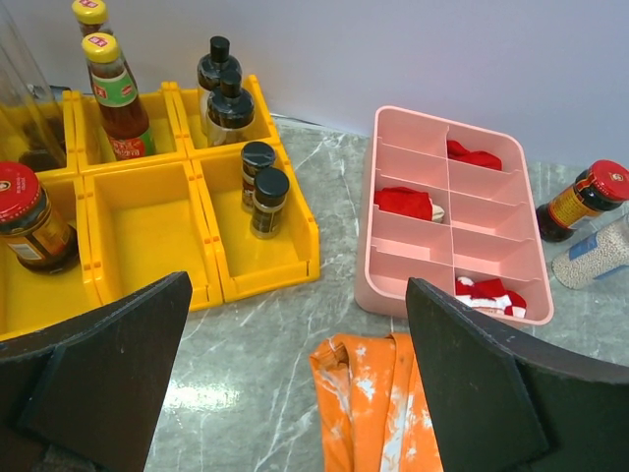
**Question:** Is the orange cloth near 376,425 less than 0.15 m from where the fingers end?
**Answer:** no

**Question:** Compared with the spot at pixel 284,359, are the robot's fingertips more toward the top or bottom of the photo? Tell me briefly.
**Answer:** The robot's fingertips are nearer the top of the photo than the spot at pixel 284,359.

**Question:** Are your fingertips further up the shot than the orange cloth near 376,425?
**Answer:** Yes.

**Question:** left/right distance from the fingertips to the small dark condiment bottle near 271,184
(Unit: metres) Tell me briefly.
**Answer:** About 0.045 m to the left, I think.

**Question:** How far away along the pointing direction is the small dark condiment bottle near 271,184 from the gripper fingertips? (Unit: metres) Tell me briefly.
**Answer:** 0.246 m ahead.

